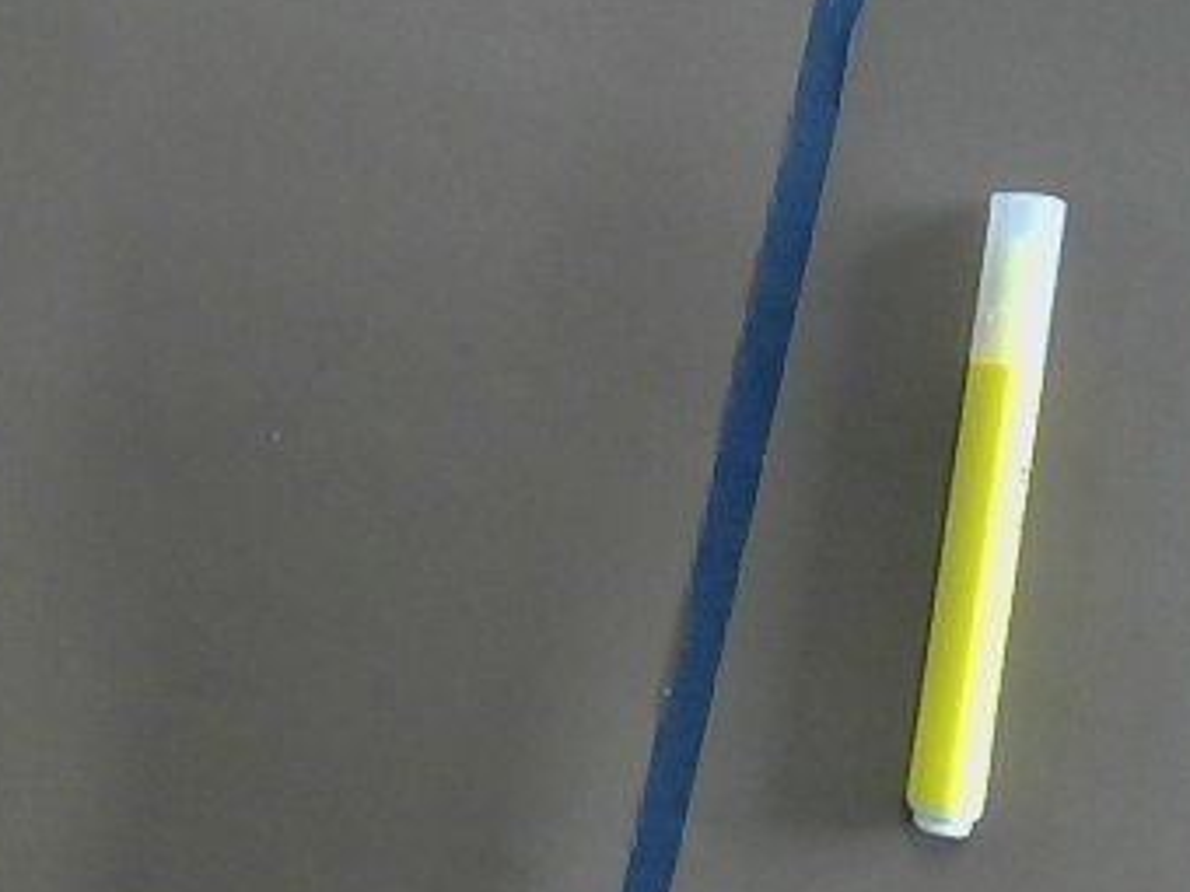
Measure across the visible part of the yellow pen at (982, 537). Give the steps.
Actual span ≈ 13.2 cm
Opposite edges: (940, 833), (1032, 193)
Span in the image = √((1032 - 940)² + (833 - 193)²) = 647 px
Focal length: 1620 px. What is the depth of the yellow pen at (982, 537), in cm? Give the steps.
Depth = focal length · actual span / span in the image = 1620 · 13.2 / 647 = 33.1 cm
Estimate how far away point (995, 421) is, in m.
0.328
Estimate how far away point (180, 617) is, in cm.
34.3
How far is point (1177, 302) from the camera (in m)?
0.342
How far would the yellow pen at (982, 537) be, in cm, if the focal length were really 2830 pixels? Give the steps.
Depth = focal length · actual span / span in the image = 2830 · 13.2 / 647 = 57.7 cm
